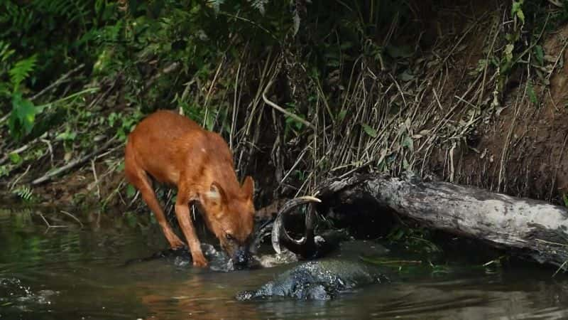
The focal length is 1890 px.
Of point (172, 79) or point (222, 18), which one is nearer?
point (222, 18)

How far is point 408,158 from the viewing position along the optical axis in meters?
16.7

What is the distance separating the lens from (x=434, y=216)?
48.3ft

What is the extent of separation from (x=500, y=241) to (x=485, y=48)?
12.1ft

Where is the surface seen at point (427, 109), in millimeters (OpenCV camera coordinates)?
(1300, -459, 17094)

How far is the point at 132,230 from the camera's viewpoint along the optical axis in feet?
63.5

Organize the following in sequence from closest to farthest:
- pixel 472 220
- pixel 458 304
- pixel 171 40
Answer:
pixel 458 304, pixel 472 220, pixel 171 40

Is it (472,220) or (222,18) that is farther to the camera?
(222,18)

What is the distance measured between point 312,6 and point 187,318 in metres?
7.17

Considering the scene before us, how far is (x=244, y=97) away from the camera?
19.5 metres

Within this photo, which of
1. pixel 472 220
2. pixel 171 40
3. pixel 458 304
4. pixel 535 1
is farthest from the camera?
pixel 171 40

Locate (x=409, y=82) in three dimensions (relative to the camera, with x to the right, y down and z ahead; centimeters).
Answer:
(117, -72, 1766)

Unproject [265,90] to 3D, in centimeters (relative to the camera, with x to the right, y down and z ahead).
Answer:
(-18, -69, 1887)

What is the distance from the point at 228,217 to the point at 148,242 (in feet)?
7.54

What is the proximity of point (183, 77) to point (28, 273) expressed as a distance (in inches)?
260

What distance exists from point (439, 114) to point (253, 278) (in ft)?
10.4

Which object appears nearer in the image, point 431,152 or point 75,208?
point 431,152

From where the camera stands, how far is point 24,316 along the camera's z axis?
1195cm

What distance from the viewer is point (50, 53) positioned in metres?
26.7

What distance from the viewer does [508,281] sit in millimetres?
13211

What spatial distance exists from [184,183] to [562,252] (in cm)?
480

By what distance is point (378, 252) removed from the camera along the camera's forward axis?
51.7ft

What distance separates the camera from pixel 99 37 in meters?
22.8
